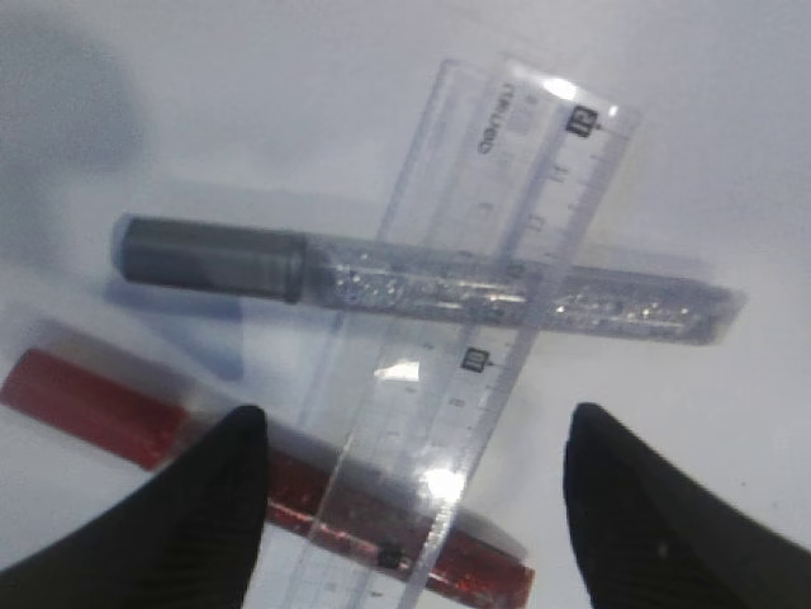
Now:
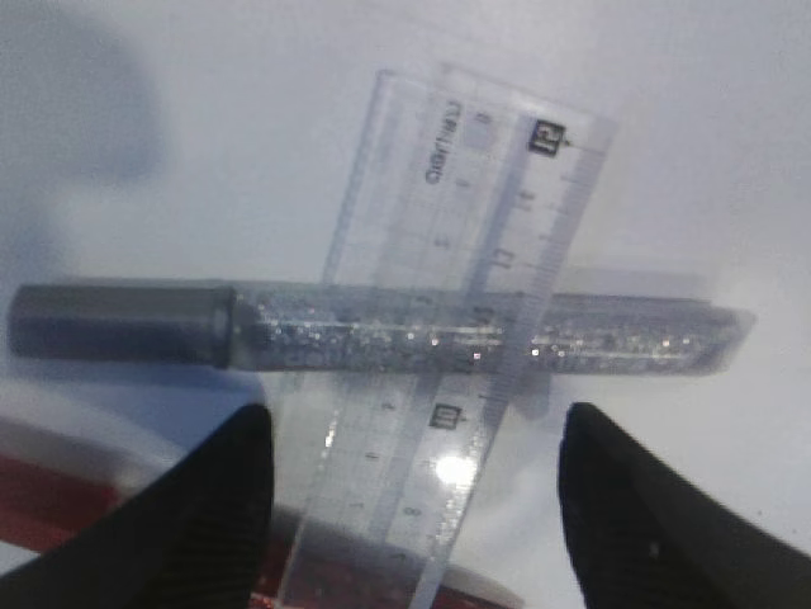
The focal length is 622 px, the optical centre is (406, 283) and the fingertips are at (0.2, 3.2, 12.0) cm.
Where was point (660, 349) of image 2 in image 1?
[662, 317]
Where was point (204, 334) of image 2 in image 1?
[281, 272]
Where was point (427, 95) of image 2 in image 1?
[482, 82]
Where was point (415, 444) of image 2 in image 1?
[446, 382]
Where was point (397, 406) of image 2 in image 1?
[435, 346]
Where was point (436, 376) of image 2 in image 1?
[470, 322]
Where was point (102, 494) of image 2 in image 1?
[173, 412]
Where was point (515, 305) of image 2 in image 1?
[542, 264]
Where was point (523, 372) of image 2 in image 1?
[544, 326]
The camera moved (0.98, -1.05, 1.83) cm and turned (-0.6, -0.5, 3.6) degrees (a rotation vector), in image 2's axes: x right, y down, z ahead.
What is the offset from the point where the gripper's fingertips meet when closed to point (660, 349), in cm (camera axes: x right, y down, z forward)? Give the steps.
In image 1: (662, 317)
Lens distortion: small
Without the rotation = (662, 317) rotated by (0.6, 0.5, -3.6) degrees = (670, 294)
Shift in y = 294 − 349 = -55 px
Pixels from centre = 294 − 283 = 11 px
Depth = (focal length × move down − pixels from centre × move ahead) / shift = (622 × (-1.05) − 11 × 1.83) / (-55) = (-653.1 − 20.13) / (-55) = -673.23 / (-55) = 12.2 cm
Right of the camera = (x − centre x) × depth / focal length = (660 − 406) × 12.2 / 622 = 5.0 cm
Down from the camera = (y − centre y) × depth / focal length = (349 − 283) × 12.2 / 622 = 1.3 cm
Offset = (right, down, depth) − fingertips = (5.0, 1.3, 12.2) − (0.2, 3.2, 12.0) = (4.8, -1.9, 0.2) cm
If I closed now, would that point be between the fingertips? maybe
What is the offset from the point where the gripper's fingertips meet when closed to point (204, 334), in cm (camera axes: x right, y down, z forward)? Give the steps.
In image 1: (281, 272)
Lens distortion: small
Without the rotation = (281, 272) rotated by (0.6, 0.5, -3.6) degrees = (286, 273)
Shift in x = 286 − 204 = 82 px
Pixels from centre = 286 − 406 = -120 px
Depth = (focal length × move right − pixels from centre × move ahead) / shift = (622 × 0.98 − (-120) × 1.83) / 82 = (609.56 − (-219.6)) / 82 = 829.16 / 82 = 10.1 cm
Right of the camera = (x − centre x) × depth / focal length = (204 − 406) × 10.1 / 622 = -3.3 cm
Down from the camera = (y − centre y) × depth / focal length = (334 − 283) × 10.1 / 622 = 0.8 cm
Offset = (right, down, depth) − fingertips = (-3.3, 0.8, 10.1) − (0.2, 3.2, 12.0) = (-3.5, -2.4, -1.9) cm
If I closed now, would that point be between the fingertips? no
